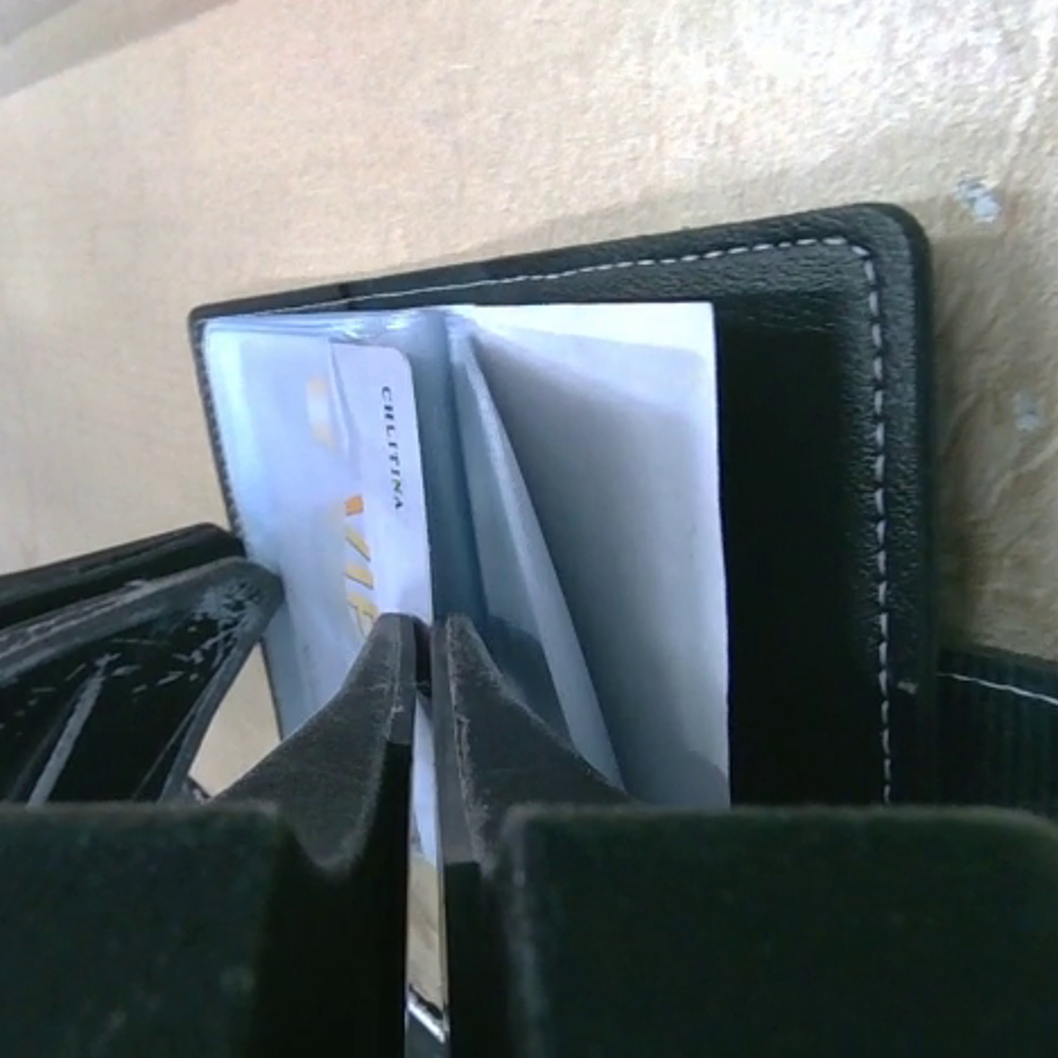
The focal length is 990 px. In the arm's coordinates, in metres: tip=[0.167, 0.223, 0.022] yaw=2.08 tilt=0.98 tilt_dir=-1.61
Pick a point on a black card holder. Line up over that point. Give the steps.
Black card holder: pixel (814, 279)
Spot straight below the gripper: (502, 600)
Error right in the picture ≈ 0.049 m
Error up in the picture ≈ 0.060 m
Picture right, in the arm's axes = (cos(yaw), sin(yaw)) = (cos(2.08), sin(2.08)) = (-0.487, 0.873)
Picture up, in the arm's axes = (-sin(yaw), cos(yaw)) = (-0.873, -0.487)
Move = error right × picture right + error up × picture up = 0.049 × (-0.487, 0.873) + 0.060 × (-0.873, -0.487) = (-0.076, 0.014) m
Goal = tip + move = (0.167, 0.223) + (-0.076, 0.014) = (0.091, 0.237) m
Length of the move = √((-0.076)² + 0.014²) = 0.077 m
Lined up before the move (within 0.02 m)? 0.077 ≥ 0.02, so no
